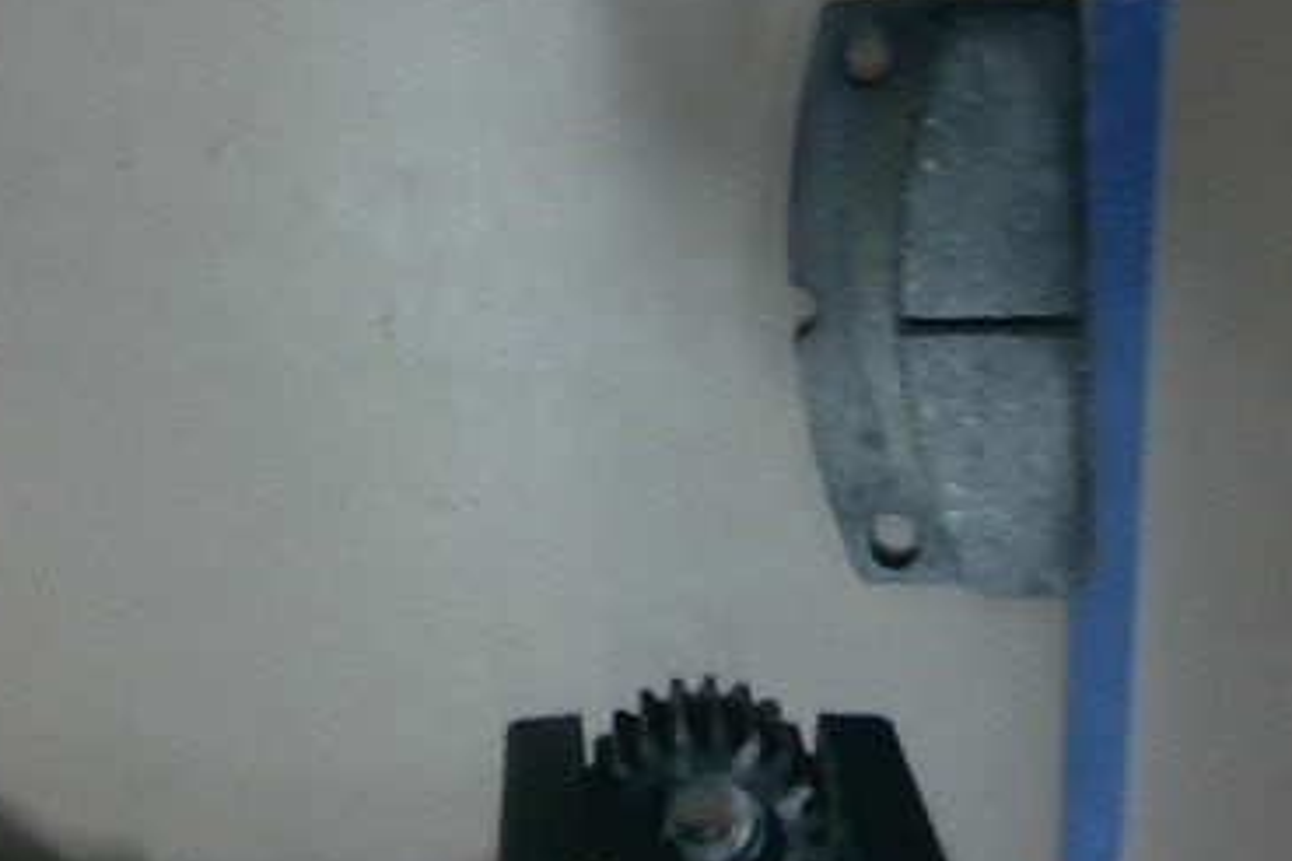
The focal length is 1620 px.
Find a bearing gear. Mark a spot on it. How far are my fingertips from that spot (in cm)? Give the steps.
Where the fingertips would meet: pixel (699, 819), depth: about 16.0 cm
Bearing gear: pixel (709, 824), depth: about 14.0 cm
Ahead = object depth - fingertip depth = 14.0 - 16.0 = -2.0 cm
Right of the fingertips: about -0.1 cm
Down from the fingertips: about -0.7 cm
Straight-line distance = sqrt(ahead^2 + right^2 + down^2) = sqrt((-2.0)^2 + (-0.1)^2 + (-0.7)^2) = 2.1 cm
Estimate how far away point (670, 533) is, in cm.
25.5
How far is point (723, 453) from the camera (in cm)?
24.9
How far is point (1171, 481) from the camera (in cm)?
23.9
